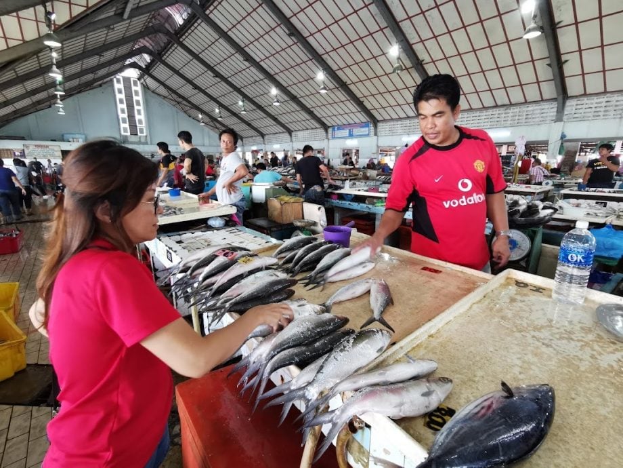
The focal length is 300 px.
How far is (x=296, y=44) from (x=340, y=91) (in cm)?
356

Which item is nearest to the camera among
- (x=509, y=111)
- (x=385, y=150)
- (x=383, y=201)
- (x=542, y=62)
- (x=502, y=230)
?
(x=502, y=230)

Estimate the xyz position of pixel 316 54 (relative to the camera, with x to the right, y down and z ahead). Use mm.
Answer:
(252, -8876, 15094)

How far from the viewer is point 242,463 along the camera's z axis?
3.99ft

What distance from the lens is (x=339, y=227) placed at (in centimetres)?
226

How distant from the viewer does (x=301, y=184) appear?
741 centimetres

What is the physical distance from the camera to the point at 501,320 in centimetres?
126

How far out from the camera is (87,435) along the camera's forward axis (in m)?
1.02

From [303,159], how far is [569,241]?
6284mm

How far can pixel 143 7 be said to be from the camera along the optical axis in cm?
1249

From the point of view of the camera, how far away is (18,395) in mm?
2758

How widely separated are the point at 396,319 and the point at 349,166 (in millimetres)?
12721

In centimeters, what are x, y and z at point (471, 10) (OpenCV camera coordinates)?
(539, -750, 1024)

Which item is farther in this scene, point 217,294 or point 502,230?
point 502,230

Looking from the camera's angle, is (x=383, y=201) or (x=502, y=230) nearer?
(x=502, y=230)

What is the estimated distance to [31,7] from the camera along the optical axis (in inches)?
271

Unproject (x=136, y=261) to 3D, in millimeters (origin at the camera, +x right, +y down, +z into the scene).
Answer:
(-564, 88, 981)

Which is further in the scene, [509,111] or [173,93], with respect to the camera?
[173,93]

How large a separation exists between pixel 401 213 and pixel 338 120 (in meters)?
20.4

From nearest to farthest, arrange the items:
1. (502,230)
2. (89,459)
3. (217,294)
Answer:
1. (89,459)
2. (217,294)
3. (502,230)

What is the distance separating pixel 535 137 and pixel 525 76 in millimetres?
2855

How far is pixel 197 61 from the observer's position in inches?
816

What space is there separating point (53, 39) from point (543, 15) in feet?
44.7
